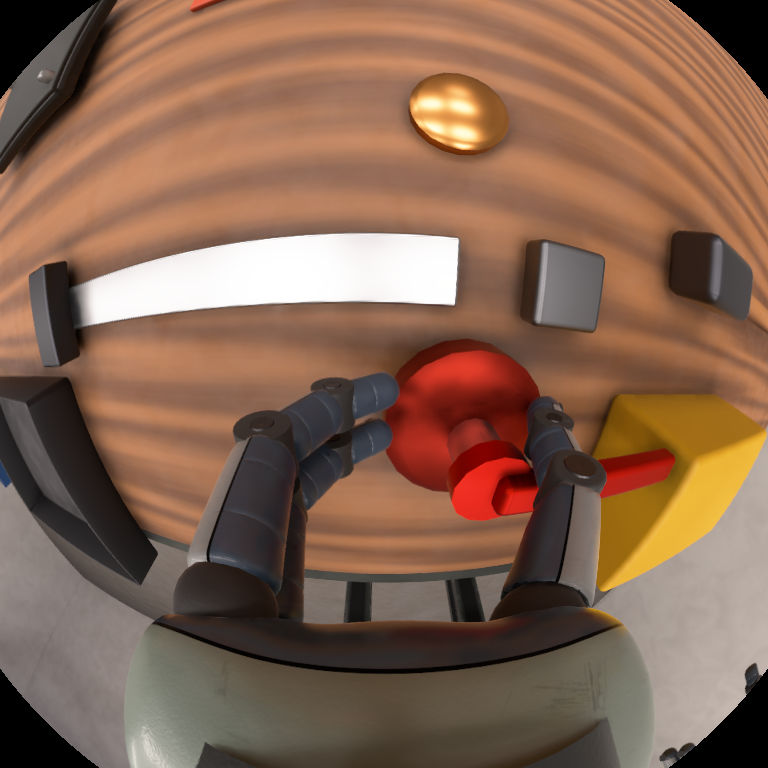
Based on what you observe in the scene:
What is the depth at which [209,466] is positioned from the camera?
0.611 feet

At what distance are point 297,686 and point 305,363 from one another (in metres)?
0.148

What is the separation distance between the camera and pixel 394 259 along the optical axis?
0.124 m

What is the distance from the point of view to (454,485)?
0.104 m

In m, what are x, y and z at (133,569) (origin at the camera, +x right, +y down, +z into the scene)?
(-0.300, 0.222, 0.199)

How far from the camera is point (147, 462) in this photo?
0.619 feet

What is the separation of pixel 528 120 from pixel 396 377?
17.0 centimetres

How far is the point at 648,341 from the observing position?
5.80 inches

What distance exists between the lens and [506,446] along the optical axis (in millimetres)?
106

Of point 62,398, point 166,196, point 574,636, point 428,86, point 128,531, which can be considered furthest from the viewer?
point 128,531

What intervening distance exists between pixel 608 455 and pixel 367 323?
192 millimetres

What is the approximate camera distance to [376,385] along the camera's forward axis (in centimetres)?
11.0

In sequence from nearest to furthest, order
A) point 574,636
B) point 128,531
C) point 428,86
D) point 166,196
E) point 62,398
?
point 574,636, point 428,86, point 166,196, point 62,398, point 128,531

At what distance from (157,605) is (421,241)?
5750 mm

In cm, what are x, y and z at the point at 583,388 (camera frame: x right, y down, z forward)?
(13.4, 0.3, 16.2)

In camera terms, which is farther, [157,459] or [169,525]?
[169,525]

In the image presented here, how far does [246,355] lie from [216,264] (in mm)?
55

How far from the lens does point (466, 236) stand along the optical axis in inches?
5.04

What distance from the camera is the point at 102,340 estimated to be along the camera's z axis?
0.144 metres

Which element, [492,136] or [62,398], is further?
[62,398]

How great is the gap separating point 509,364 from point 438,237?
6.9 centimetres

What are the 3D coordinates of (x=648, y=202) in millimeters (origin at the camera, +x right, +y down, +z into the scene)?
(180, -123, 107)

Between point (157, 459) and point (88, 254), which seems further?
point (157, 459)
